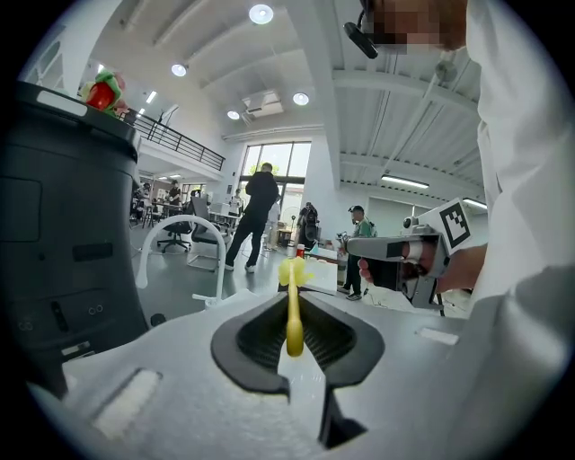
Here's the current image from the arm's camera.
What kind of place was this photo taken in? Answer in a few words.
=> A large, open indoor workspace
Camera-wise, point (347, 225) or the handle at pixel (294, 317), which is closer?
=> the handle at pixel (294, 317)
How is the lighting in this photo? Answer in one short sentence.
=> The scene is brightly lit by ceiling lights and daylight from tall windows.
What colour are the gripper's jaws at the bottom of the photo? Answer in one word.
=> Black
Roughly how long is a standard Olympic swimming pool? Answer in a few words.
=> About 50 metres
